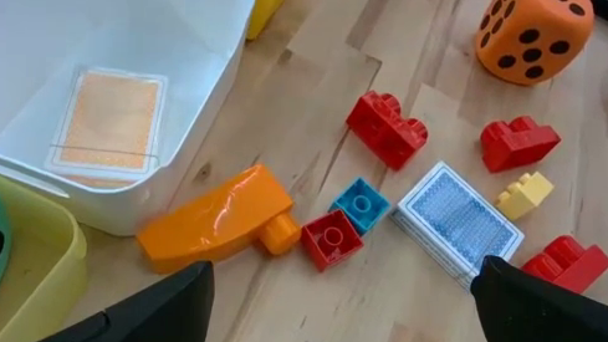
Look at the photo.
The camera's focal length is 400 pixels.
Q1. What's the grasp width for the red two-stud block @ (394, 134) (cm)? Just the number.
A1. 3.9

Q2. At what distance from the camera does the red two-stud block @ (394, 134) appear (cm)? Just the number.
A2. 32.2

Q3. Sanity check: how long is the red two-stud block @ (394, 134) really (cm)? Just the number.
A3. 6.1

